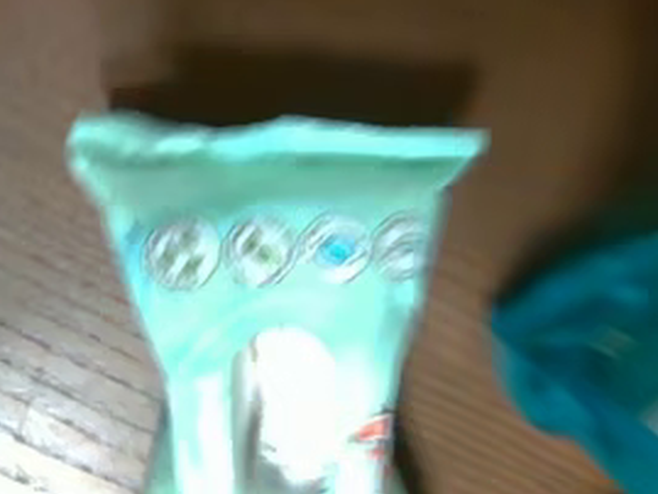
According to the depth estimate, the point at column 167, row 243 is 15.3 centimetres from the camera.
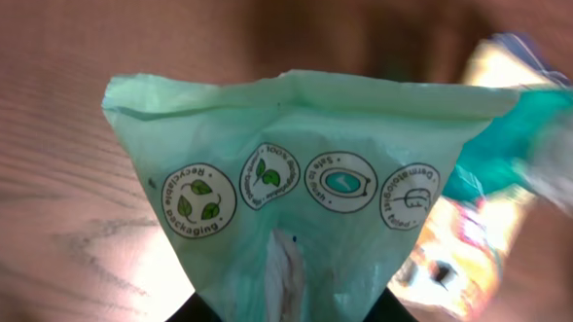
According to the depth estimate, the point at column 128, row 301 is 22.6 centimetres from the camera.
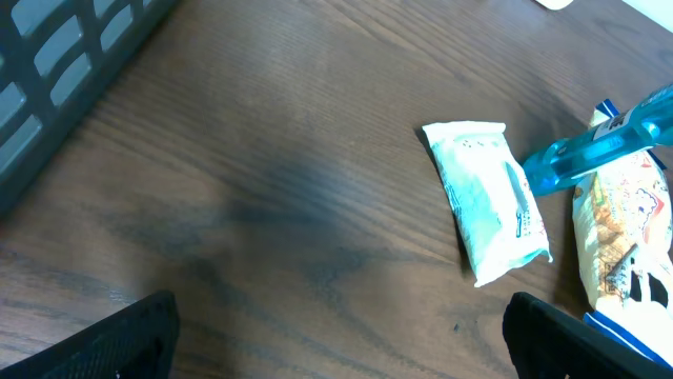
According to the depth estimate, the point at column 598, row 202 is 28.7 centimetres from the camera.
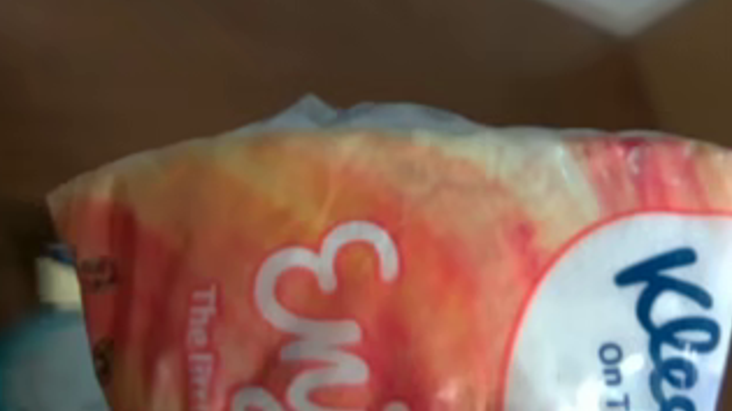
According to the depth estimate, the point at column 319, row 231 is 6.9 centimetres from the camera.
